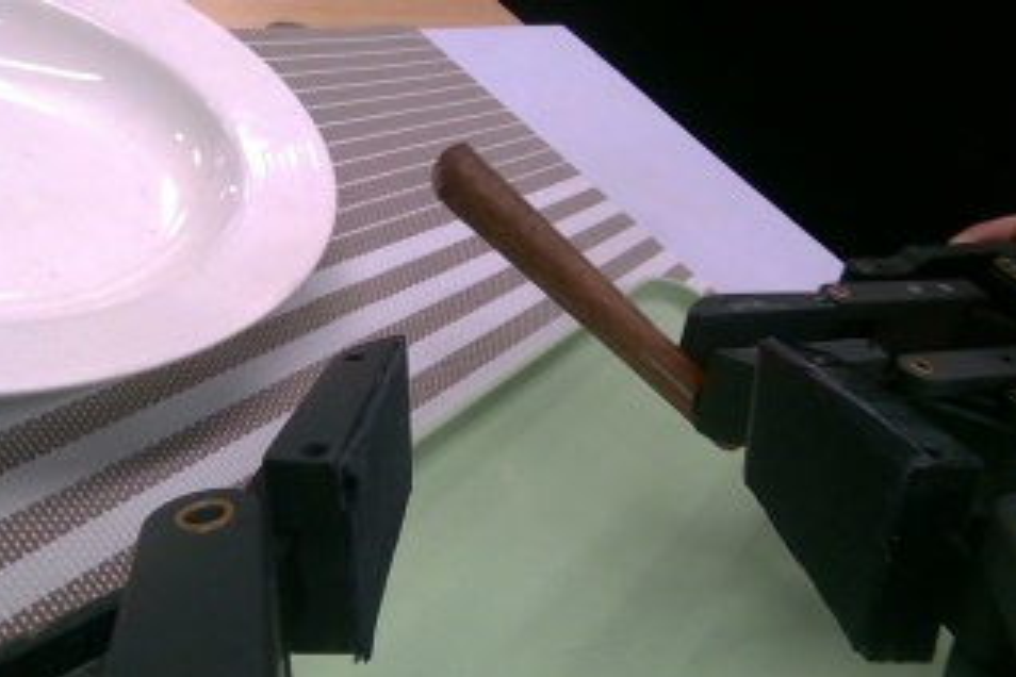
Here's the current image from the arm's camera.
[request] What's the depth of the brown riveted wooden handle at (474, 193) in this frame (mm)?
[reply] Approx. 132 millimetres
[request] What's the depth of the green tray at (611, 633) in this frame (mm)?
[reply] Approx. 223 millimetres
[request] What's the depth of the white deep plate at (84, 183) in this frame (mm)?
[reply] Approx. 233 millimetres
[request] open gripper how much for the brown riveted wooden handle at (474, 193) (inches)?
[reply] Approx. 0.4 inches
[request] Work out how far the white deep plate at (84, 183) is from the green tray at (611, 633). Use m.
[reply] Approx. 0.231 metres
